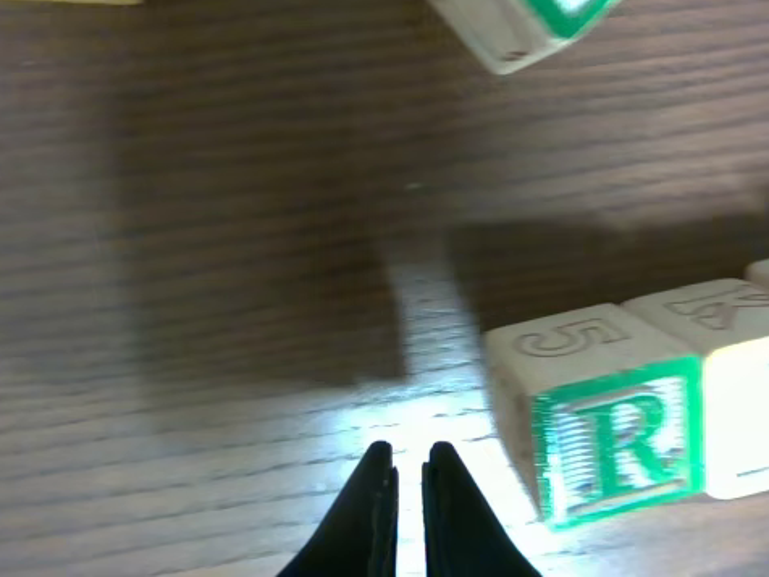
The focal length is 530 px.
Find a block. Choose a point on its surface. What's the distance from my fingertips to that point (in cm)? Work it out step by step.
Where the fingertips would meet: pixel (399, 472), depth ≈ 9.5 cm
Block: pixel (593, 375), depth ≈ 8.4 cm
Ahead = object depth − fingertip depth = 8.4 − 9.5 = -1.1 cm
Right of the fingertips ≈ 3.1 cm
Down from the fingertips ≈ -1.9 cm
Total distance = √(ahead² + right² + down²) = √((-1.1)² + 3.1² + (-1.9)²) = 3.8 cm
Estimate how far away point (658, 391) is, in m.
0.09
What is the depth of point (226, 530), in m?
0.12
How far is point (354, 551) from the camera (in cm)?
6.1
